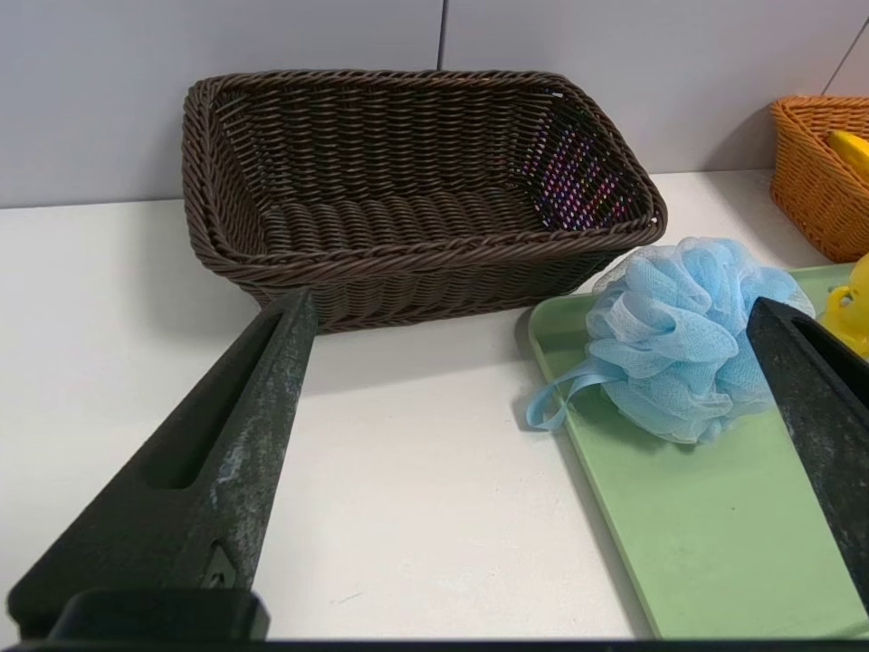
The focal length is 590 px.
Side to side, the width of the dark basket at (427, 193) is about 0.191 m.
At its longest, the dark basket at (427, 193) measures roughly 0.294 m.
